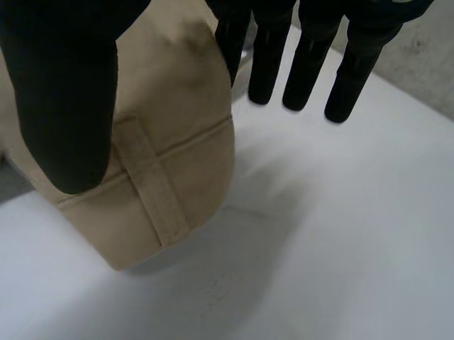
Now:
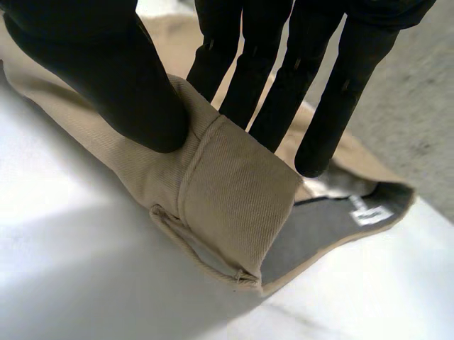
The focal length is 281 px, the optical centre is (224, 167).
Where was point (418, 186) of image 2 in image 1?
[413, 88]
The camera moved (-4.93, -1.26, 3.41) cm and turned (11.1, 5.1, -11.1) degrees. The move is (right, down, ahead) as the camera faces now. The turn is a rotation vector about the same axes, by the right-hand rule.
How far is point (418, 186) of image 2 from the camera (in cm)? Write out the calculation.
In image 1: (413, 88)
Lens distortion: small
Corrected for the turn = (413, 88) rotated by (-11.1, -5.1, 11.1) degrees = (381, 179)
Parallax in x = 381 − 418 = -37 px
Pixels from centre = 381 − 224 = 157 px
Depth = (focal length × move right − pixels from centre × move ahead) ÷ parallax = (281 × (-4.93) − 157 × 3.41) ÷ (-37) = (-1385.33 − 535.37) ÷ (-37) = -1920.7 ÷ (-37) = 51.9 cm
